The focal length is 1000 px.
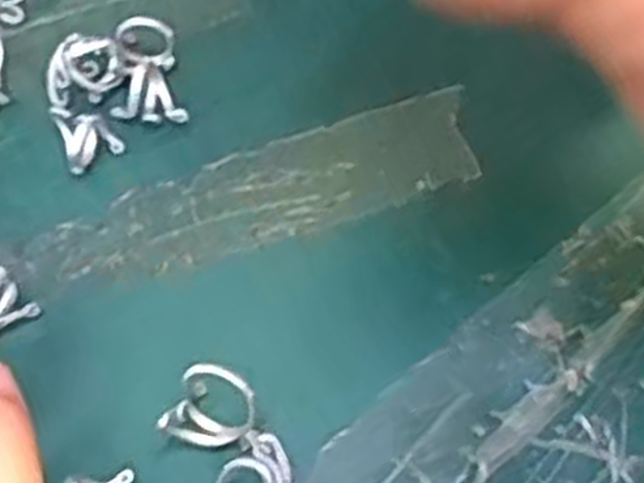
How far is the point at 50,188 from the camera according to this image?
0.384 metres

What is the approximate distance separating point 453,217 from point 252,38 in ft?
0.383

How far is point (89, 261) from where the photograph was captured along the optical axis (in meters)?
0.370

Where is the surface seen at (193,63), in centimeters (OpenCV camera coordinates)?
(-5.2, -7.3, 41.0)

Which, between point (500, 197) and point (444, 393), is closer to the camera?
point (444, 393)

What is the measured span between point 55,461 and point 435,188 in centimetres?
16.0

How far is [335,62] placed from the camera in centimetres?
41.7

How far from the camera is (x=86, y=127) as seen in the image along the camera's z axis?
385mm

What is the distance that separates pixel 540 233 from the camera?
1.232ft

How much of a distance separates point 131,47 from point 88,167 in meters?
0.057

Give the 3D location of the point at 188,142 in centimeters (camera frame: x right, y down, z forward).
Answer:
(-5.1, -3.9, 39.3)

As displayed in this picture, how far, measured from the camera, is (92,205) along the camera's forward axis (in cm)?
38.1

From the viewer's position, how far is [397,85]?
406mm

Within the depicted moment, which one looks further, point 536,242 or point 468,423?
point 536,242

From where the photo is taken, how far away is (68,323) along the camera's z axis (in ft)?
1.175

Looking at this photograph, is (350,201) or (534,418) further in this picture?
(350,201)

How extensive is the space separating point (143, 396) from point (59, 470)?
0.110 ft

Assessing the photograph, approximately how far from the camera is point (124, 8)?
42.2 cm

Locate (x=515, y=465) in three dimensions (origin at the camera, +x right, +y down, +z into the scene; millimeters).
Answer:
(64, 73, 334)

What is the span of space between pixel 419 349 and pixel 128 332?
0.100 meters

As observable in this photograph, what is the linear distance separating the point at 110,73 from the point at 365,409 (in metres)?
0.164
